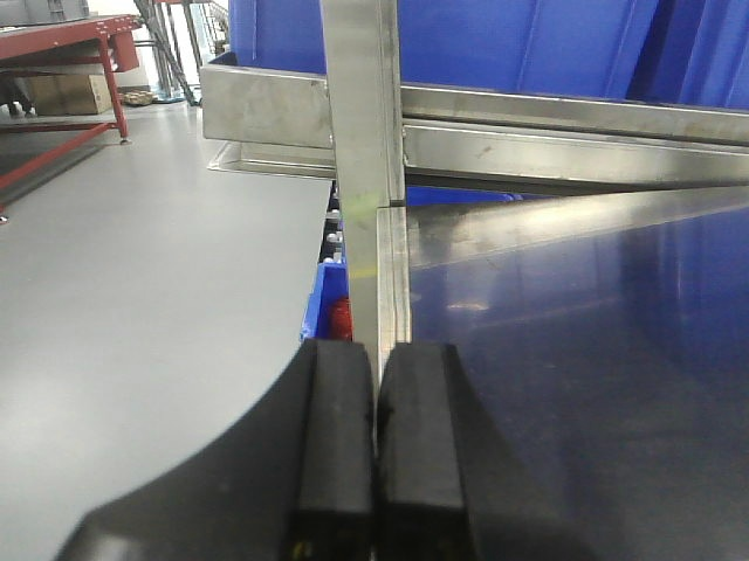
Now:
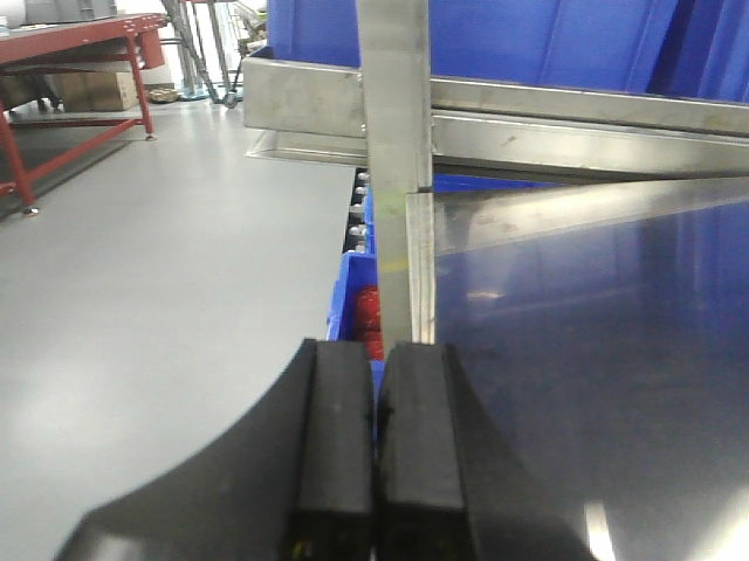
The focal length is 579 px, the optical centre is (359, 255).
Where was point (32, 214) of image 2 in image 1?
[1, 222]
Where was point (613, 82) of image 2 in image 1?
[592, 87]
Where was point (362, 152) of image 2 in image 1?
[331, 163]
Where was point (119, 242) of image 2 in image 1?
[92, 251]
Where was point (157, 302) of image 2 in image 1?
[130, 313]
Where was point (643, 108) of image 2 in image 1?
[623, 115]
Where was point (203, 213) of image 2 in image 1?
[178, 219]
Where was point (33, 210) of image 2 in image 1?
[2, 219]
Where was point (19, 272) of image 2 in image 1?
out of view
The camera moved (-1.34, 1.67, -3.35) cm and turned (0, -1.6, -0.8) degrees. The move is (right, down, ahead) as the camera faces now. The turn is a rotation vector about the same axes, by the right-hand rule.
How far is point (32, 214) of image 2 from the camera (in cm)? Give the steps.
Same point in image 1: (1, 222)
Lens distortion: small
Corrected for the turn = (1, 222) rotated by (0, 1.6, 0.8) degrees = (23, 218)
Disparity in x = 23 - 32 = -9 px, too small to triangulate
Depth ≈ 255.4 cm
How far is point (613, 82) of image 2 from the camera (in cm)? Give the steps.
Same point in image 1: (592, 87)
Lens distortion: small
Corrected for the turn = (592, 87) rotated by (0, 1.6, 0.8) degrees = (613, 88)
Disparity in y = 88 - 82 = 6 px, too small to triangulate
Depth ≈ 67.6 cm
